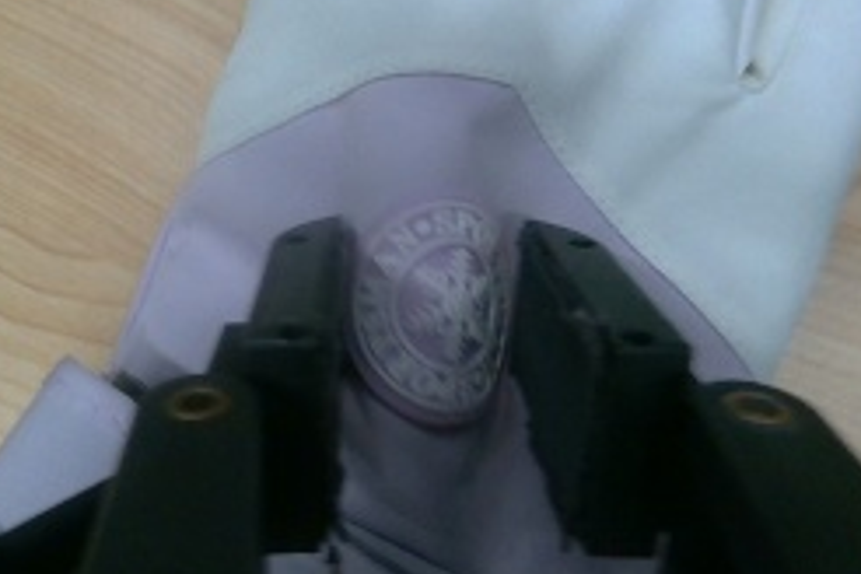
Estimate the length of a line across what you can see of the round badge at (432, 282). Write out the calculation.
Physical size ≈ 3.2 cm
Endpoints: (420, 421), (440, 204)
Size in pixels = √((440 − 420)² + (421 − 204)²) = 218 px
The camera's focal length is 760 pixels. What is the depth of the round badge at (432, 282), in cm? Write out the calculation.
Distance from the camera = focal length × physical size ÷ size in pixels = 760 × 3.2 ÷ 218 = 11.2 cm
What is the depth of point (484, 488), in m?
0.10
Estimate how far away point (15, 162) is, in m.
0.20
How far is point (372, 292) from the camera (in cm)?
10.7
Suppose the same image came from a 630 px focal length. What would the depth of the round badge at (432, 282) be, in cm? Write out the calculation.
Distance from the camera = focal length × physical size ÷ size in pixels = 630 × 3.2 ÷ 218 = 9.2 cm
